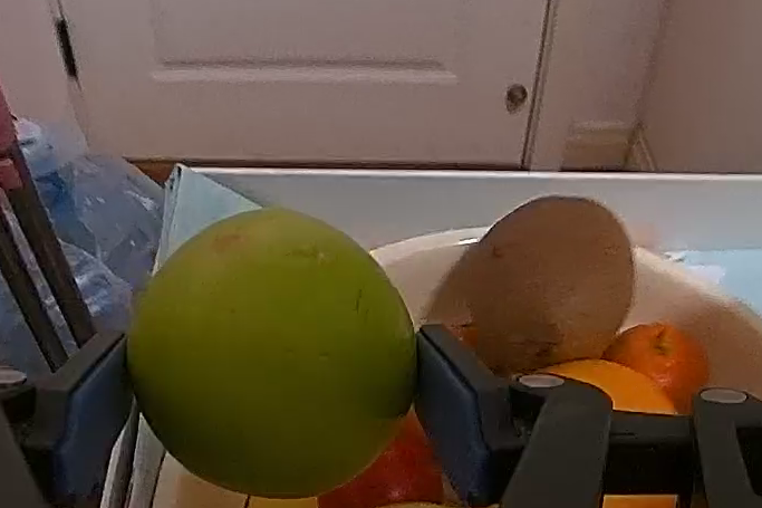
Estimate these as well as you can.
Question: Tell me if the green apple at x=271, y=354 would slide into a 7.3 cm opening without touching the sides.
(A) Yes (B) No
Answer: A

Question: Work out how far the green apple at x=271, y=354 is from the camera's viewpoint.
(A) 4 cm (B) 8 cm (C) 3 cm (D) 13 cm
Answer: D

